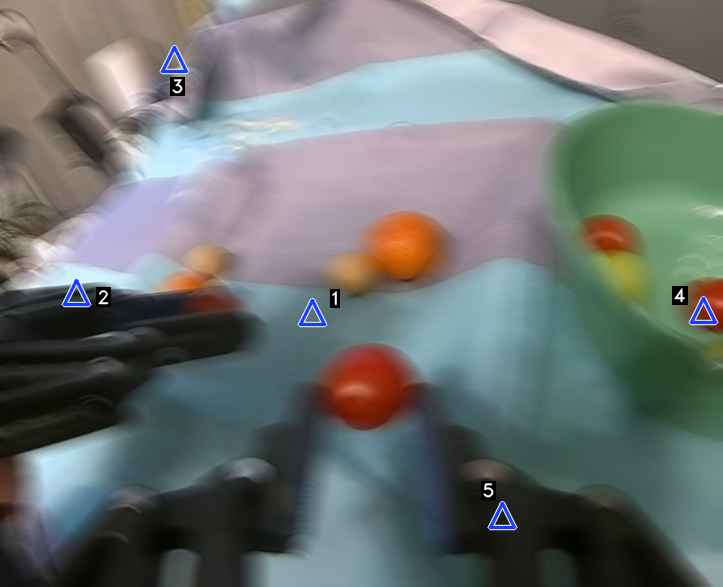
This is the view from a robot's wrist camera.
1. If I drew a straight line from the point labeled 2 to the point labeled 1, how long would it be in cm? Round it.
It comes to 14 cm.
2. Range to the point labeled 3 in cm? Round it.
Its depth is about 103 cm.
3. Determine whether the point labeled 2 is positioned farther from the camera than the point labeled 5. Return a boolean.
true
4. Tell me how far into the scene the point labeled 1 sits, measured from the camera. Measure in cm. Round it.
Maybe 24 cm.
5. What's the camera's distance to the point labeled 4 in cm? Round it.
Approximately 14 cm.
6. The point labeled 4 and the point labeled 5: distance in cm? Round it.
Straight line: 17 cm.
